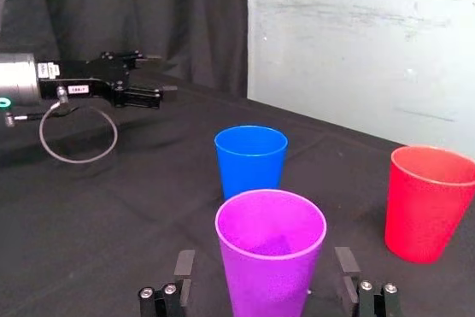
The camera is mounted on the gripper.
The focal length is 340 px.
> Estimate how far from the lens the purple cup located at 271,230 is. Tell me briefly.
Depth: 235mm.
> What does the red cup located at 434,184 measure lengthwise? Tell me briefly.
95mm or so.
> How far do you reckon the purple cup located at 271,230 is from the red cup located at 434,184? Answer in a sentence.
It's about 117mm.
> Quick one: depth of the blue cup located at 241,146? Answer in a sentence.
I'd estimate 328mm.
